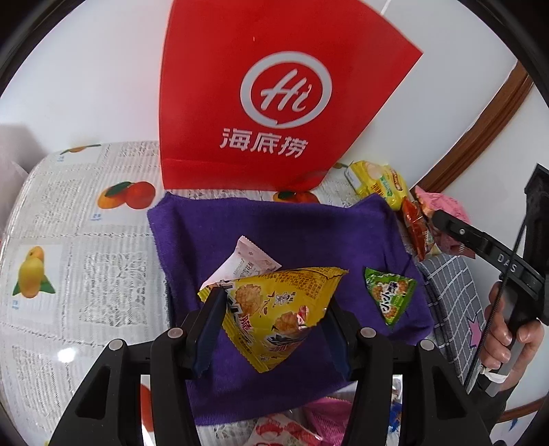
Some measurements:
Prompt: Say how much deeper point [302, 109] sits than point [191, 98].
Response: 32 mm

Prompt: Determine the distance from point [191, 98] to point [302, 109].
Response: 106 mm

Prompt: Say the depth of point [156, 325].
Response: 165 mm

